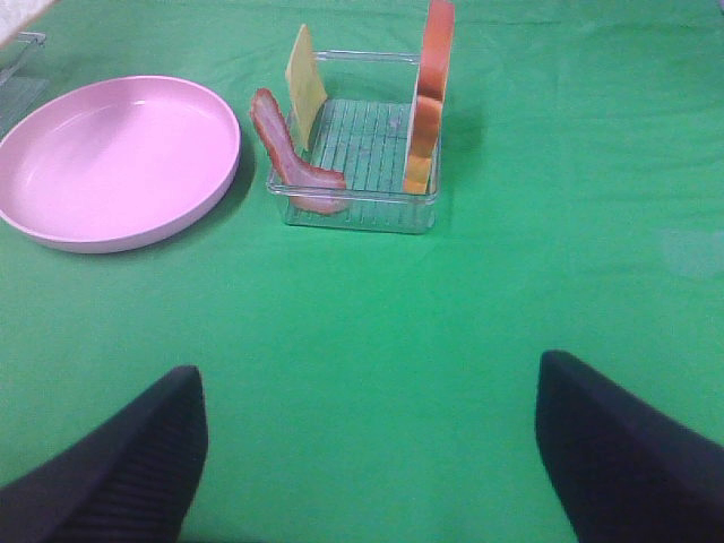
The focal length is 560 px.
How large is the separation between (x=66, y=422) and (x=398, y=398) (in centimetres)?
21.1

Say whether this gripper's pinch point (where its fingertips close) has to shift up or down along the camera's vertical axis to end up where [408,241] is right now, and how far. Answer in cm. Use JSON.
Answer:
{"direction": "up", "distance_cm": 3.9}

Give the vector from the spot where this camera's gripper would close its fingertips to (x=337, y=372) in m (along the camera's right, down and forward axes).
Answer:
(-0.016, 0.050, 0.258)

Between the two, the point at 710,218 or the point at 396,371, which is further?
the point at 710,218

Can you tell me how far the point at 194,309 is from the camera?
1.350ft

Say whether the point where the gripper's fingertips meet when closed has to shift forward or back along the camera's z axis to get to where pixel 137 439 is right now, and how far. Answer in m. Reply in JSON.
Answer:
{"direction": "back", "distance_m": 0.033}

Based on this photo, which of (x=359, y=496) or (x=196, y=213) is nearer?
(x=359, y=496)

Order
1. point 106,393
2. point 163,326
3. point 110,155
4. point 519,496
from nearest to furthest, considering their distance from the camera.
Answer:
point 519,496
point 106,393
point 163,326
point 110,155

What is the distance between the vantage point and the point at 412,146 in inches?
17.38

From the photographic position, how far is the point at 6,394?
373 mm

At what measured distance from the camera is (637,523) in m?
0.08

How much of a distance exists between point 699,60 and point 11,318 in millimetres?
677

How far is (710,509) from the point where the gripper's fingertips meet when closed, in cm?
6.8

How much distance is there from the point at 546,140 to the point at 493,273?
0.17 meters

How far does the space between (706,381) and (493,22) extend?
0.45m

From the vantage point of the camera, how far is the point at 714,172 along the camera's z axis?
0.49 metres

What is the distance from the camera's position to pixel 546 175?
49.2cm

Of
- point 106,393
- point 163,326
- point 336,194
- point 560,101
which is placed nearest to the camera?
point 106,393

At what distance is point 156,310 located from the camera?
412 millimetres

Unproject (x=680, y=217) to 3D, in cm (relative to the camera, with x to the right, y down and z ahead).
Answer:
(25.6, -2.7, 46.0)

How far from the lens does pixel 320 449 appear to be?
0.35 metres

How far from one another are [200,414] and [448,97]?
1.632 ft

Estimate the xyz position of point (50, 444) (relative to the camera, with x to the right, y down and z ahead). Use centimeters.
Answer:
(-19.2, 11.9, 35.2)

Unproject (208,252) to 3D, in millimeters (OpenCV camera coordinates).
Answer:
(-120, 1, 444)

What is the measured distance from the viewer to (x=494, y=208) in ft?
1.54

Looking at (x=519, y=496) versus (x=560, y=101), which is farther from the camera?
(x=560, y=101)

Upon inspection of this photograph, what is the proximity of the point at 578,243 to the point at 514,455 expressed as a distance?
0.596ft
